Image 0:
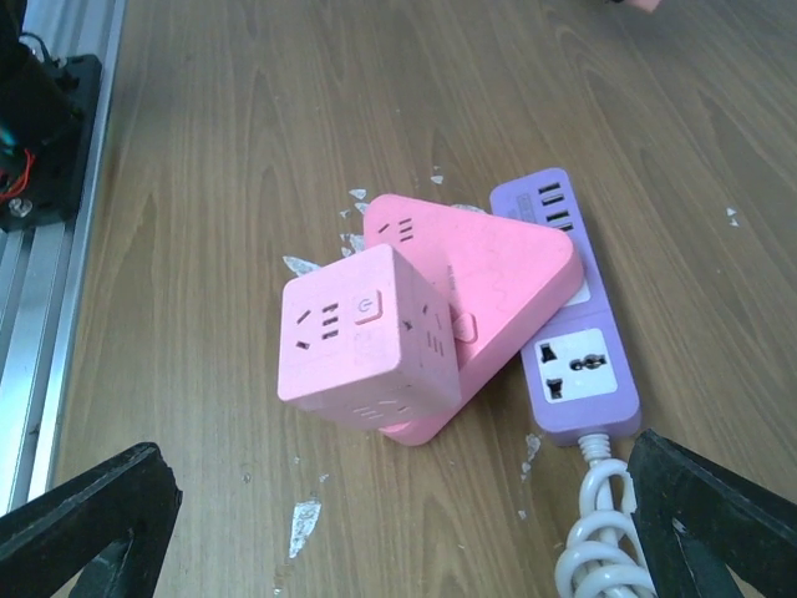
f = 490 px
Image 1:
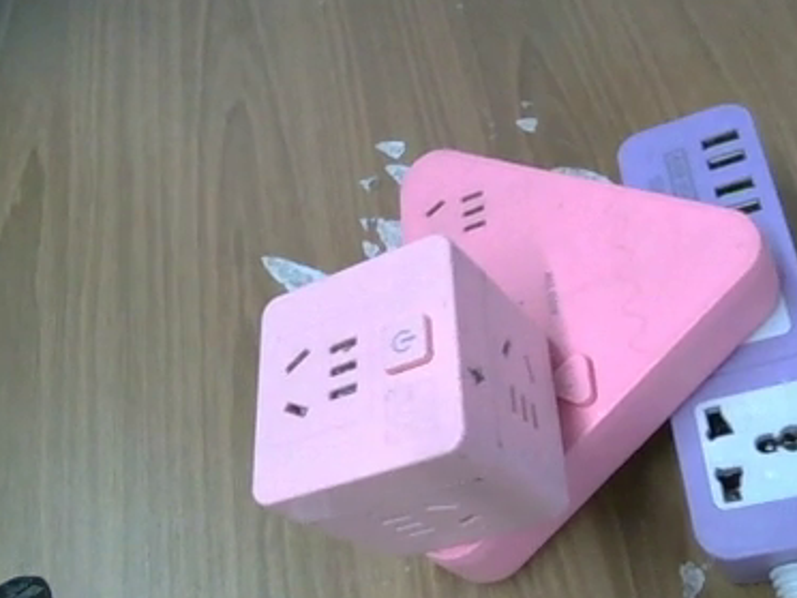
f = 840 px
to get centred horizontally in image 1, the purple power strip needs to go left.
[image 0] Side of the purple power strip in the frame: right.
